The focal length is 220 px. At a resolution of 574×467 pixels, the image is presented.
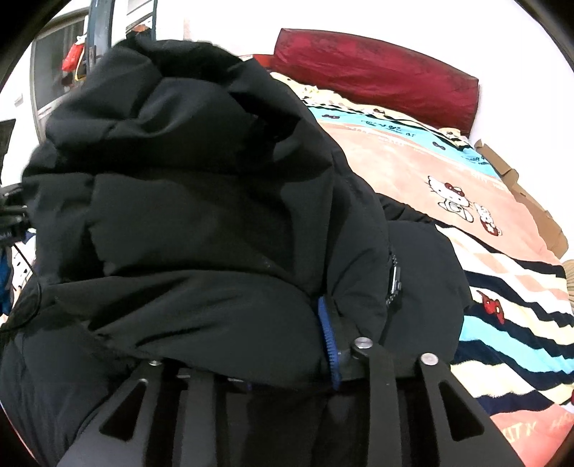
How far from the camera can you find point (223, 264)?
80 mm

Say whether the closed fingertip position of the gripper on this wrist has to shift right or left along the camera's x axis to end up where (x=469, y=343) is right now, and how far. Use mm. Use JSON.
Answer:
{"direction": "right", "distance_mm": 207}

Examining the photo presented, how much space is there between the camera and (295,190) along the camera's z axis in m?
0.095

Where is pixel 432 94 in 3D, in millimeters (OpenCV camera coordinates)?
(913, -974, 966)

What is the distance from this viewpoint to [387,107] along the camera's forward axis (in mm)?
1141

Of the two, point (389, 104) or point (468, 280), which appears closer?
point (468, 280)

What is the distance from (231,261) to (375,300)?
78 mm

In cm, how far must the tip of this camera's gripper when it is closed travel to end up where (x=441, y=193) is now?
57.5

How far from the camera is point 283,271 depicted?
0.318 ft

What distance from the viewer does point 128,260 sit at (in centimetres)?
6.0

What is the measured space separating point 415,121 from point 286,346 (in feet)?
4.606

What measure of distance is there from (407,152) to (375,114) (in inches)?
21.71

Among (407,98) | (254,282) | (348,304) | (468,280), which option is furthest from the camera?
(407,98)

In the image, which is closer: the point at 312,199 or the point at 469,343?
the point at 312,199

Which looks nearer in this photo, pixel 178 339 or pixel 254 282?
pixel 178 339

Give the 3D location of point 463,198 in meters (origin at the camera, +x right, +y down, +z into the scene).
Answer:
(0.505, -0.137, 0.495)

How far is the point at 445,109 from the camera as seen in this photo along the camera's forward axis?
3.235 feet

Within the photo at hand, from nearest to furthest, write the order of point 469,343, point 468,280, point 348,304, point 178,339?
1. point 178,339
2. point 348,304
3. point 469,343
4. point 468,280

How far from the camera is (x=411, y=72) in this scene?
36.66 inches

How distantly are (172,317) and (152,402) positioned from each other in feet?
0.098

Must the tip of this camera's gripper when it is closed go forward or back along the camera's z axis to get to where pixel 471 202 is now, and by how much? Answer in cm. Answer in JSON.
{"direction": "forward", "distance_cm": 36.0}

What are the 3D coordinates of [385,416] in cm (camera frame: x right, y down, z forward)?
(2.5, 4.4, 4.1)

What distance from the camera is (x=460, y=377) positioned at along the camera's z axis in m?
0.144

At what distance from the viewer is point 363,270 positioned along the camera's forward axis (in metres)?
0.114

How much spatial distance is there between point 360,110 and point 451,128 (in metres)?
0.671

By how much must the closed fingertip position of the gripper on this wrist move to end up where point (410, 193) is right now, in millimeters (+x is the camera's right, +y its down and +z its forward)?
(283, -160, 332)

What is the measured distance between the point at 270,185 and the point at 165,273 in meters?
0.055
